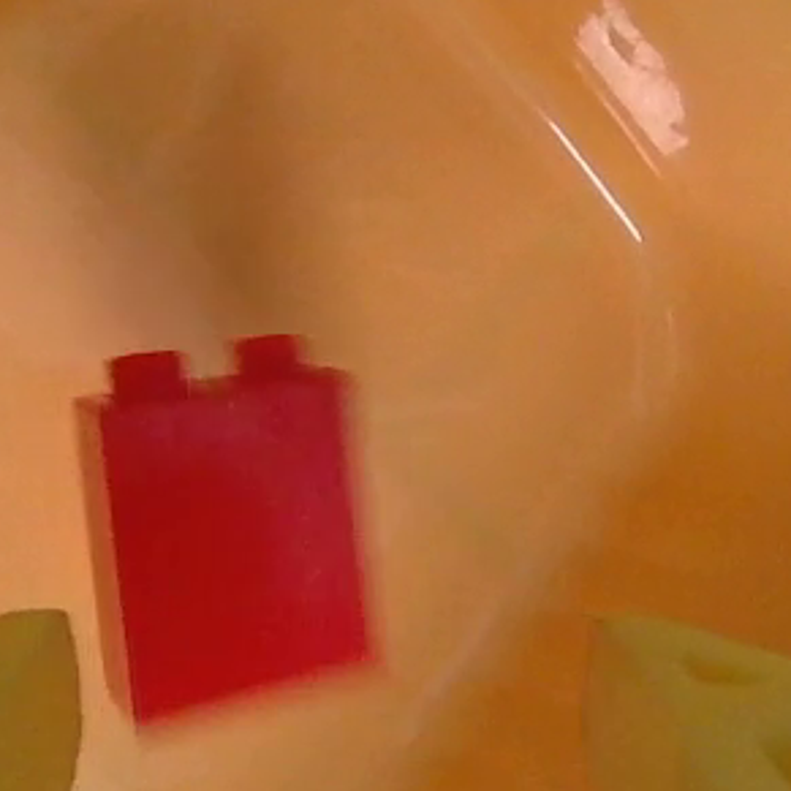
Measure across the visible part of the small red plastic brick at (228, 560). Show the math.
Physical size: about 4.8 cm
Endpoints: (210, 379), (242, 695)
Apparent size = sqrt((242 - 210)^2 + (695 - 379)^2) = 318 px
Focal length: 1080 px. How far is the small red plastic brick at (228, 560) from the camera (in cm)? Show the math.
Distance = focal length * physical size / apparent size = 1080 * 4.8 / 318 = 16.3 cm
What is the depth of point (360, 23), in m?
0.193
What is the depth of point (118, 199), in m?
0.177
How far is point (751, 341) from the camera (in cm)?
19.7
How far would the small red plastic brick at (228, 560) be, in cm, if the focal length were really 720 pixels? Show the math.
Distance = focal length * physical size / apparent size = 720 * 4.8 / 318 = 10.9 cm
